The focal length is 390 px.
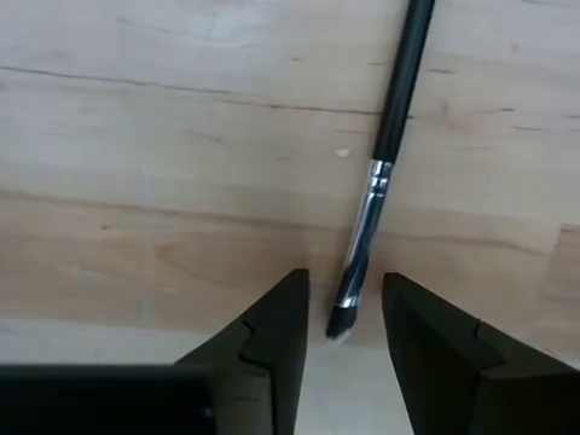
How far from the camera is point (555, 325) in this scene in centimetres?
11.2

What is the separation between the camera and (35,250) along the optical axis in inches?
4.22

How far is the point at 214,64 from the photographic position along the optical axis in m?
0.094

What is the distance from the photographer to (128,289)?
110 millimetres

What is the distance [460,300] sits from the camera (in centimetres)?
11.0

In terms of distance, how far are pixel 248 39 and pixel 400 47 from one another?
1.41 inches

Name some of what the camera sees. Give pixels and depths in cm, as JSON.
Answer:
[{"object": "black paintbrush", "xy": [388, 133], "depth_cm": 9.5}, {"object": "counter", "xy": [104, 181], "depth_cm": 10.2}]

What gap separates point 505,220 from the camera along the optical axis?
0.104m

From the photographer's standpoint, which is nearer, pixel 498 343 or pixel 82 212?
pixel 498 343

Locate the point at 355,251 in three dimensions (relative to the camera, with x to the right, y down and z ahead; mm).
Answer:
(17, 9, 102)

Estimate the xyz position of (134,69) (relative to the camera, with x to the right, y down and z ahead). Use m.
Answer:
(-0.037, -0.035, 0.095)

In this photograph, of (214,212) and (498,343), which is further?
(214,212)

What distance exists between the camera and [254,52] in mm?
93

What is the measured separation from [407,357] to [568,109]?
0.244ft

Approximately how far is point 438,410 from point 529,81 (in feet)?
0.262

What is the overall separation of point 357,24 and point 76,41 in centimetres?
6.5

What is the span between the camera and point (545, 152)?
99mm
